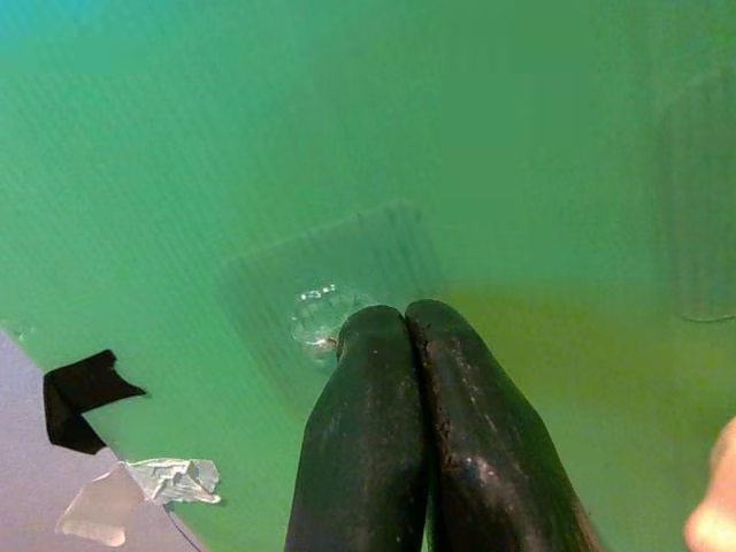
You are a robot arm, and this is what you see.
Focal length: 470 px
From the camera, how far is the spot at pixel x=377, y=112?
9.3 cm
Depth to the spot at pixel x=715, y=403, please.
12.2 cm
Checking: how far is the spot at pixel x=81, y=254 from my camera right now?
11.8 cm
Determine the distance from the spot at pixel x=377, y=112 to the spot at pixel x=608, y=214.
5.4 cm
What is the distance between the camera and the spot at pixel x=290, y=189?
10.3 cm
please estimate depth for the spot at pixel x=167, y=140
10.0 cm
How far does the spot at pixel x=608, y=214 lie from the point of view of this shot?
10.0 cm
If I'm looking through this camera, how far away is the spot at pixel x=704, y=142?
9.1 cm
